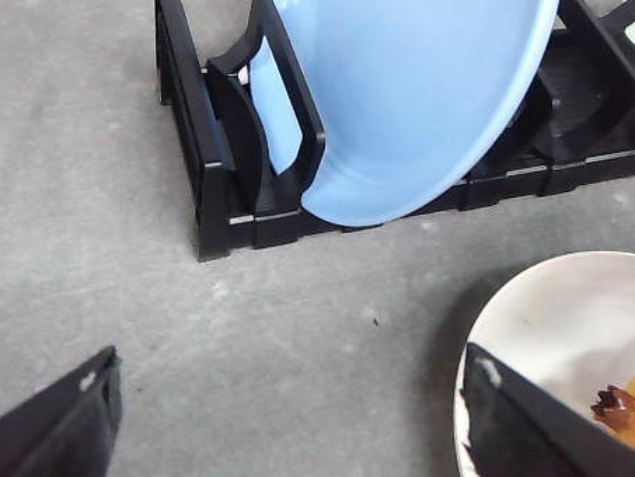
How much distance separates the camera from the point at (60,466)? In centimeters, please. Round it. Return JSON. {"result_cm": 10}
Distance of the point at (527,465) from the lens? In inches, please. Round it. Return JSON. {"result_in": 4}
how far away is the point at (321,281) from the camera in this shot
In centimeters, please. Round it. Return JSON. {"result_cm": 33}
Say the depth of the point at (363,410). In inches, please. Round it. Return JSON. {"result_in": 12}
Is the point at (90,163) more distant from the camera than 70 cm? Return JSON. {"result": false}
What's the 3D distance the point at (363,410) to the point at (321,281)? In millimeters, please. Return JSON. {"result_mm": 68}
